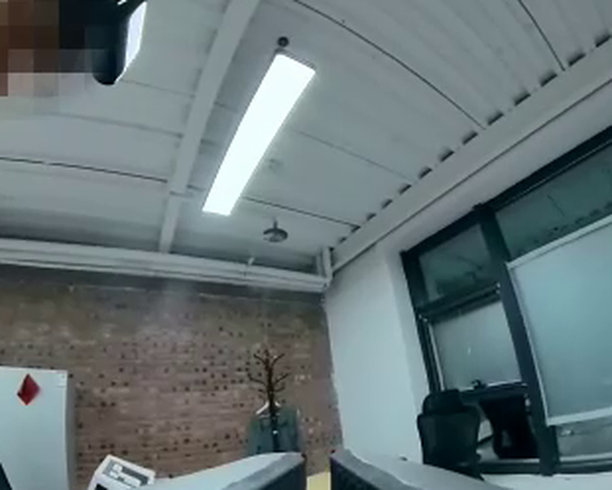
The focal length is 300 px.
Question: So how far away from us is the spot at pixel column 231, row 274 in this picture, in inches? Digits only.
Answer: 116.2

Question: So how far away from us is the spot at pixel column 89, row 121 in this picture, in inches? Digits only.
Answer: 65.9

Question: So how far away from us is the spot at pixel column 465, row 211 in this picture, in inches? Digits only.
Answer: 100.3

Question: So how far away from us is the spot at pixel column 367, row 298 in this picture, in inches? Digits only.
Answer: 120.8

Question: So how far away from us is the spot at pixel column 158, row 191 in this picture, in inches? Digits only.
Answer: 93.2

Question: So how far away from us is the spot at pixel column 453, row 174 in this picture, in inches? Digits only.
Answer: 91.0

